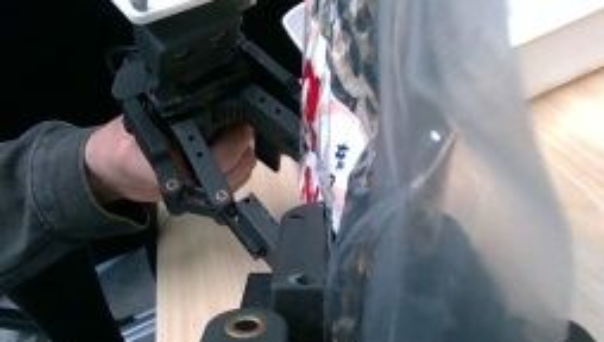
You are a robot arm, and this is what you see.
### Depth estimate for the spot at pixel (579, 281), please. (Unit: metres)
The spot at pixel (579, 281) sits about 0.232 metres away.

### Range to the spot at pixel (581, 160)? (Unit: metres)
Depth: 0.293 metres.

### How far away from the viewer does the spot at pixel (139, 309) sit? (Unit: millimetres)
Maybe 1314 millimetres.

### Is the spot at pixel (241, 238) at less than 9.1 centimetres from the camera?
Nope

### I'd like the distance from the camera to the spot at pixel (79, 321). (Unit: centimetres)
About 52.7 centimetres.

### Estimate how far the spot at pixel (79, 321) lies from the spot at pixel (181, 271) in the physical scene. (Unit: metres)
That's roughly 0.235 metres.

